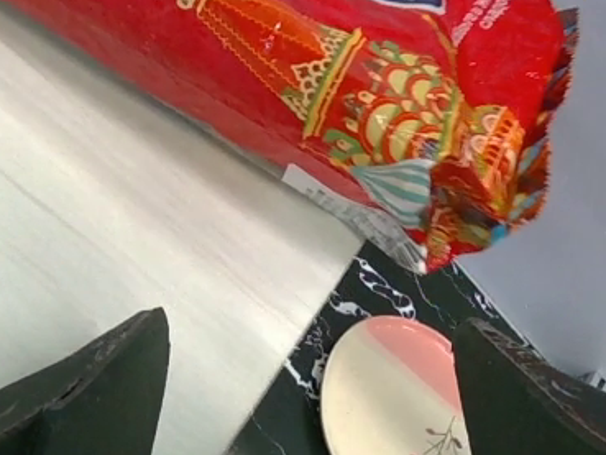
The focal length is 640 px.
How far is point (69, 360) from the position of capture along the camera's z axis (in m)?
0.11

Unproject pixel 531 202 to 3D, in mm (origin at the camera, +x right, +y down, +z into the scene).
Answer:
(81, -9, 226)

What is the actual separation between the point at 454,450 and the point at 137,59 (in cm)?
55.0

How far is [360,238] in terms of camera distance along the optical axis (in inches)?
8.97

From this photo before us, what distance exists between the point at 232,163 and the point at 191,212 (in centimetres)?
2.7

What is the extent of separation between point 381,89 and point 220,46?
46 millimetres

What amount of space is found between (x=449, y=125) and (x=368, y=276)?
523mm

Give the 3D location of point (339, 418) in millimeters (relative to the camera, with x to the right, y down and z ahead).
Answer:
(33, 173, 577)

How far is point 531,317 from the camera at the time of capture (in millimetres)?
810

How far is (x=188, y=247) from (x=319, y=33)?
0.07m

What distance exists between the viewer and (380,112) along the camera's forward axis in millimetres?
175

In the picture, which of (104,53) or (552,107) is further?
(552,107)

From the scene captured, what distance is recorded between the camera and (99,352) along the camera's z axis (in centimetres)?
11.0

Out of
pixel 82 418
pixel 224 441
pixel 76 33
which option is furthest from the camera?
pixel 76 33

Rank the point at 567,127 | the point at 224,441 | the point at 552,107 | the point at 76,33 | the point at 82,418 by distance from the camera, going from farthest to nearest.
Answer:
the point at 567,127 > the point at 552,107 > the point at 76,33 > the point at 224,441 > the point at 82,418

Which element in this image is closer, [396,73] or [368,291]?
[396,73]

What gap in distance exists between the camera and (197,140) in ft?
0.71

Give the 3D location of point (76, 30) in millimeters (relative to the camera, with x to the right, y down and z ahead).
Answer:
(-66, -57, 189)

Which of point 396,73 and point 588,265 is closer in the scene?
point 396,73

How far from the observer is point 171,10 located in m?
0.18

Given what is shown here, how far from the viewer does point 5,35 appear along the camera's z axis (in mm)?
202

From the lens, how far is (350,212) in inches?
8.28
